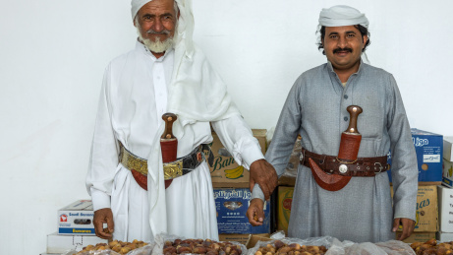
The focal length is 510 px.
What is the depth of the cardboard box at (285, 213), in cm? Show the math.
Endpoints: (289, 186), (285, 234)
Actual span ≈ 32.0 cm
Span in the image = √((289 − 285)² + (234 − 186)²) = 48 px
Depth = focal length × actual span ÷ span in the image = 510 × 32.0 ÷ 48 = 340.0 cm
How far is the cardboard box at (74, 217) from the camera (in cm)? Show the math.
Endpoints: (57, 216), (93, 216)
Actual span ≈ 24.5 cm
Span in the image = 93 − 57 = 36 px
Depth = focal length × actual span ÷ span in the image = 510 × 24.5 ÷ 36 = 347.1 cm
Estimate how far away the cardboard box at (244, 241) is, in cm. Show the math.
Endpoints: (219, 239), (270, 238)
Actual span ≈ 34.9 cm
Span in the image = √((270 − 219)² + (239 − 238)²) = 51 px
Depth = focal length × actual span ÷ span in the image = 510 × 34.9 ÷ 51 = 349.0 cm
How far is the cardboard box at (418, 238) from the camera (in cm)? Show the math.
Endpoints: (395, 237), (436, 237)
Actual span ≈ 27.7 cm
Span in the image = 436 − 395 = 41 px
Depth = focal length × actual span ÷ span in the image = 510 × 27.7 ÷ 41 = 344.6 cm
